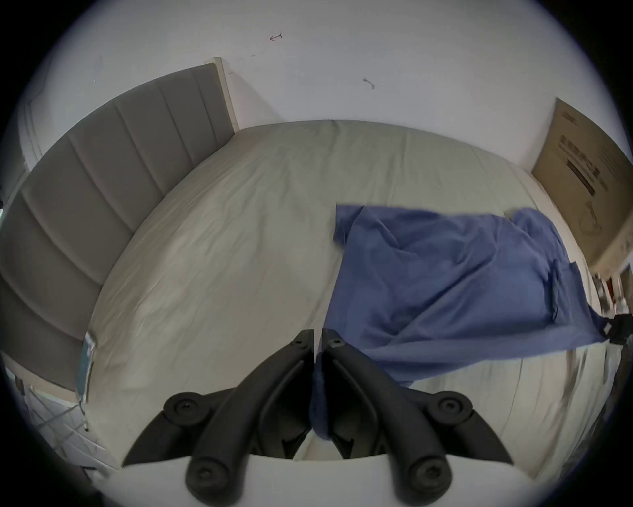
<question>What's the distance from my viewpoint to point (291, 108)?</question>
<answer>Roughly 0.618m</answer>
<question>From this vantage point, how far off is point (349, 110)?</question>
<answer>Roughly 0.590m</answer>
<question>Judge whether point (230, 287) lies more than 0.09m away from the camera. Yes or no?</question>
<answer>Yes</answer>
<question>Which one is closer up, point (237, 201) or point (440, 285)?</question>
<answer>Point (440, 285)</answer>
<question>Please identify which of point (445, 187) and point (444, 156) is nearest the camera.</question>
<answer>Point (445, 187)</answer>
